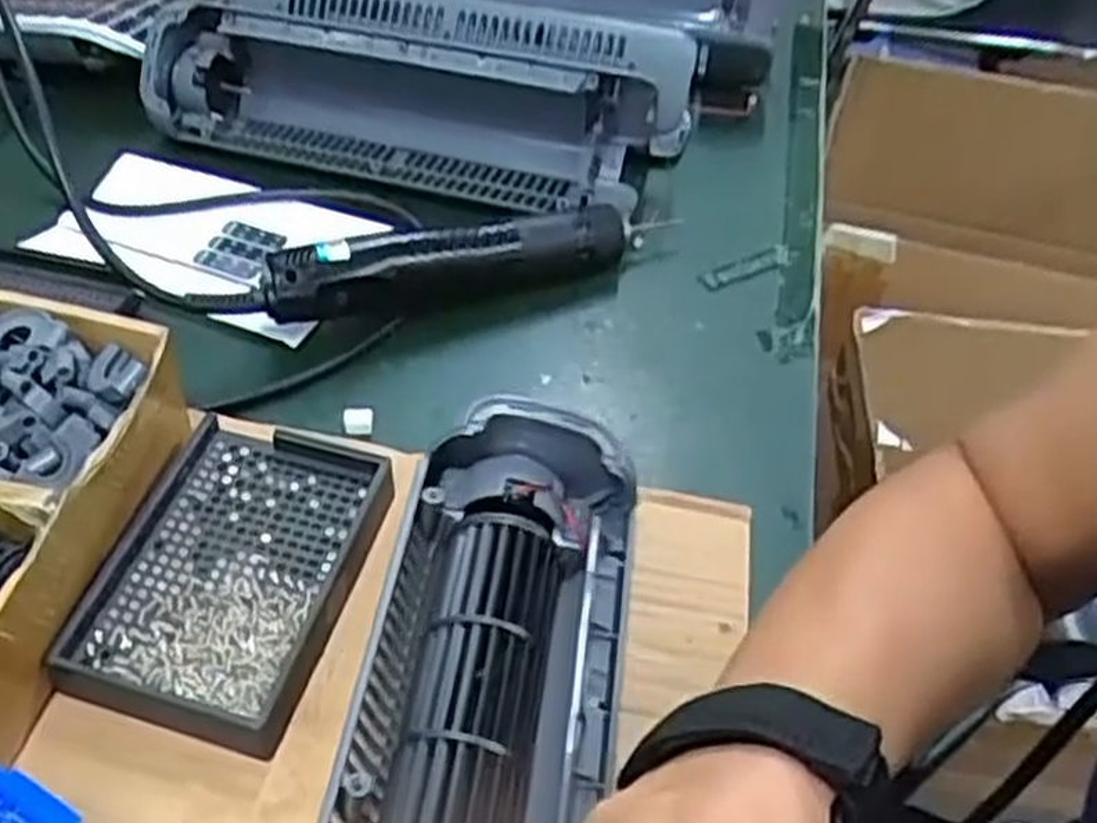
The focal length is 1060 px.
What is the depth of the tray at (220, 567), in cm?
43.5
